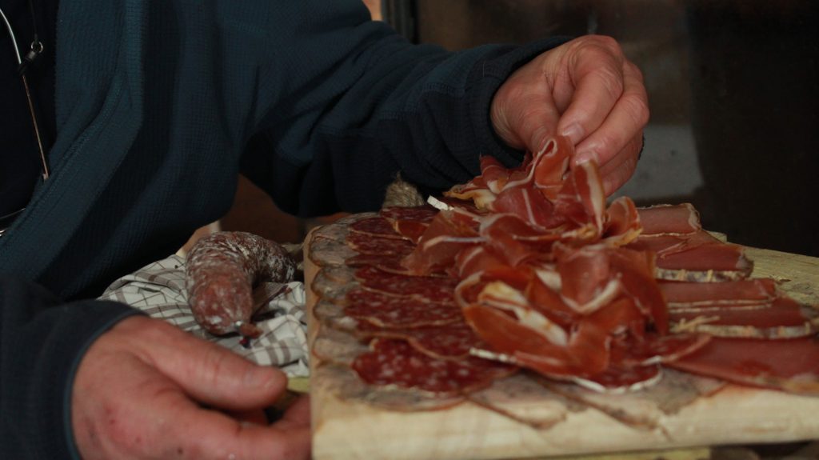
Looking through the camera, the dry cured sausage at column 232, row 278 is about one thousand one hundred six millimetres away.
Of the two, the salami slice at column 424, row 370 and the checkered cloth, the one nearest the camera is the salami slice.
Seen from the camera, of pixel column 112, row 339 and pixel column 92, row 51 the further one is pixel column 92, row 51.
